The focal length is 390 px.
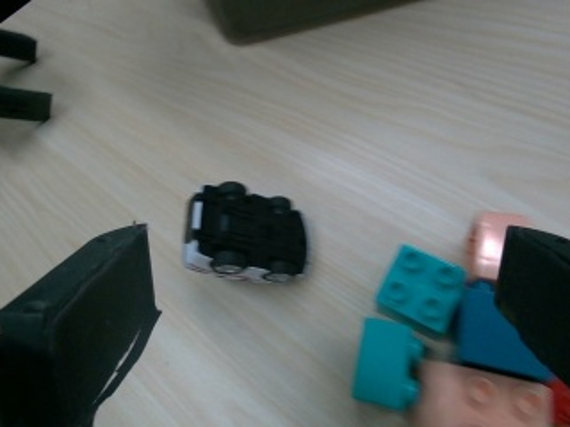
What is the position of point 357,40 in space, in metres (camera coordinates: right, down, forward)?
(0.055, -0.131, 0.290)

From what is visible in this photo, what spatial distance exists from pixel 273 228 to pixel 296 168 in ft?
0.20

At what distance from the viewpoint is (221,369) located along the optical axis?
196 mm

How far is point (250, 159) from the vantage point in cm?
25.7

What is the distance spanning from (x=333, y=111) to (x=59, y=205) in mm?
202

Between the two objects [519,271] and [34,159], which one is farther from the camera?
[34,159]

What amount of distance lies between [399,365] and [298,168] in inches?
5.30

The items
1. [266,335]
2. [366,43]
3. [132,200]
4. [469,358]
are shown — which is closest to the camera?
[469,358]

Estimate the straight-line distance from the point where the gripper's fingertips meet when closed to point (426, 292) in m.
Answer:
0.09

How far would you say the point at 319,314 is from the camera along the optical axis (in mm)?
198

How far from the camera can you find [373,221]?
0.710 ft

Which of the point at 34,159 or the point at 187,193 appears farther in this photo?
the point at 34,159

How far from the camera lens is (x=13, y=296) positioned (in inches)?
9.61

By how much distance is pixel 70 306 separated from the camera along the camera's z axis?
0.199 feet

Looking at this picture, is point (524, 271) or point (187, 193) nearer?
point (524, 271)

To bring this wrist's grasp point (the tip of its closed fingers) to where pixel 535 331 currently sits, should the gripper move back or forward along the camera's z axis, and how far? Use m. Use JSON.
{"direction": "back", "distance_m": 0.032}

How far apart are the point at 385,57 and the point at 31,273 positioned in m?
0.28

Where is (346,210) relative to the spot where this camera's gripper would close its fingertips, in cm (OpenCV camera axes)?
(2.5, -0.8, 11.1)

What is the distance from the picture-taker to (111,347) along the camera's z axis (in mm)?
72

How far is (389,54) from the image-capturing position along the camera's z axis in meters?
0.28

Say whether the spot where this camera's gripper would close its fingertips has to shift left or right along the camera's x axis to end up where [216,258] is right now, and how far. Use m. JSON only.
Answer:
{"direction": "left", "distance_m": 0.042}

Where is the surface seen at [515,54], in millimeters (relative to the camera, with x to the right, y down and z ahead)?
(153, -105, 252)

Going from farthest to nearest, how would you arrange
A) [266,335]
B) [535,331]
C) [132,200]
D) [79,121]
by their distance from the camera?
[79,121], [132,200], [266,335], [535,331]

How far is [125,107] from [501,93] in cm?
27.2

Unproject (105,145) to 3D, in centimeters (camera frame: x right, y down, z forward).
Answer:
(-13.5, -5.2, 29.4)

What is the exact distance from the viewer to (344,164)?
0.24 meters

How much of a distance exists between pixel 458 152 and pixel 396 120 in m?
0.04
